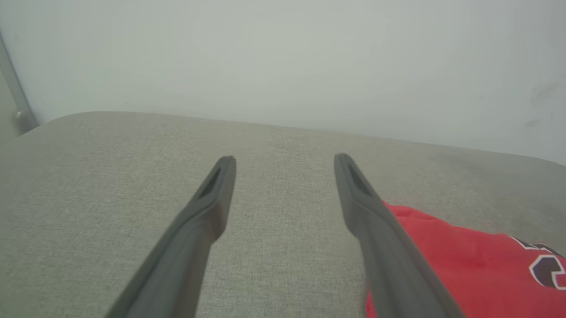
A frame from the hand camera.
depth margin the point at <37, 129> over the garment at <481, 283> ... 0.21 m
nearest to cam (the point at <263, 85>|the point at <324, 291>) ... the point at <324, 291>
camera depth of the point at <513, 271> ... 0.22 m
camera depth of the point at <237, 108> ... 0.66 m
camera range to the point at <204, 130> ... 0.44 m
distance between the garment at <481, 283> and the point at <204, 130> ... 0.42 m
